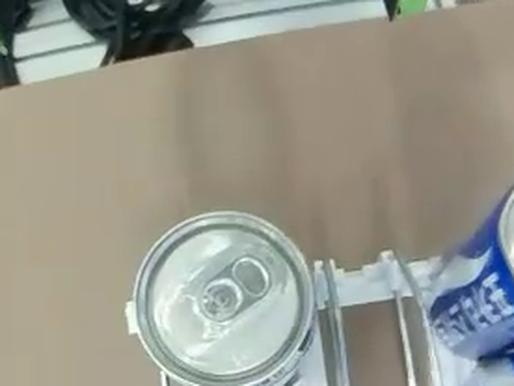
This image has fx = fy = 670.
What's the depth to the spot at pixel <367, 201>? 35.6 centimetres
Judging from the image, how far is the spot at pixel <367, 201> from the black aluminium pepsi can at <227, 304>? 17.7 centimetres
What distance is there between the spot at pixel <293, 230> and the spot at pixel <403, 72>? 11.2 centimetres
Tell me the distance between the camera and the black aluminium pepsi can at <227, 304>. 19.5 centimetres
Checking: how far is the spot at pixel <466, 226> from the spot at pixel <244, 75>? 15.0 centimetres
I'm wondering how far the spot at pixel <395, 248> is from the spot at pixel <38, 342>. 19.8 centimetres
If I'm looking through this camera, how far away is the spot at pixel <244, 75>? 38.3 centimetres
